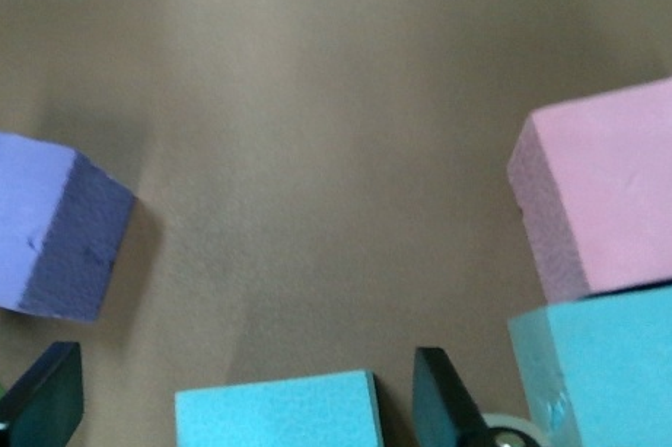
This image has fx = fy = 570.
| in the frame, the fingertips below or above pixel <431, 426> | above |
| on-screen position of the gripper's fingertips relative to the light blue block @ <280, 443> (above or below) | above |
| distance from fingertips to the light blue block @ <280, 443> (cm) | 2.0 |
